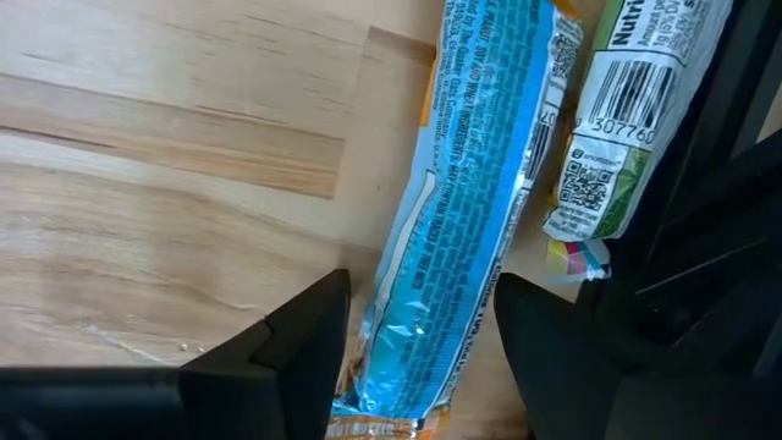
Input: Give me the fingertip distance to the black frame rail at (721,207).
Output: around 0.082m
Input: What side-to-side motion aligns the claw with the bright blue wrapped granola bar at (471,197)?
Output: 0.007m right
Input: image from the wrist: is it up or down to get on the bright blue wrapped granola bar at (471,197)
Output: up
